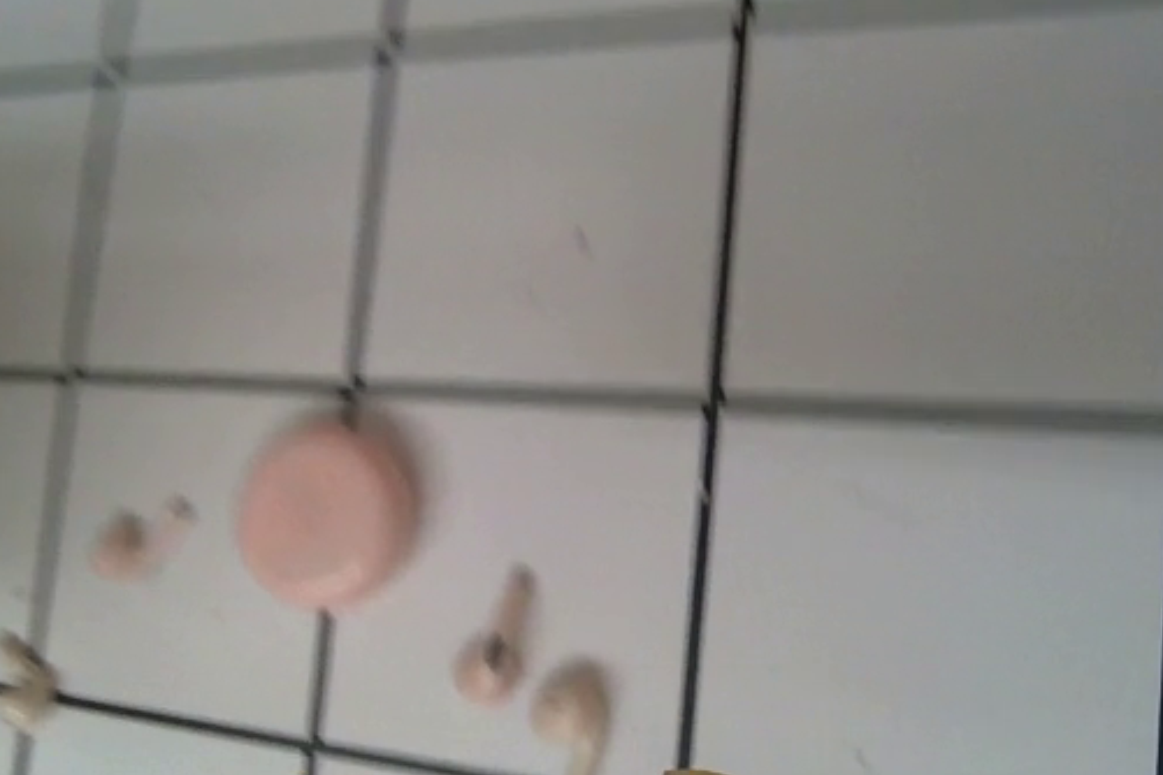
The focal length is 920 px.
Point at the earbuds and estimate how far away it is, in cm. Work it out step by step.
Position in the image: (569, 708)
Edges: (535, 730), (609, 730)
Size in the image = 609 - 535 = 74 px
Actual size ≈ 1.9 cm
Depth = focal length * actual size / size in the image = 920 * 1.9 / 74 = 23.6 cm
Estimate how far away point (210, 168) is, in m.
0.281
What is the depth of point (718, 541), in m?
0.224
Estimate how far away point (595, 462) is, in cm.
23.5
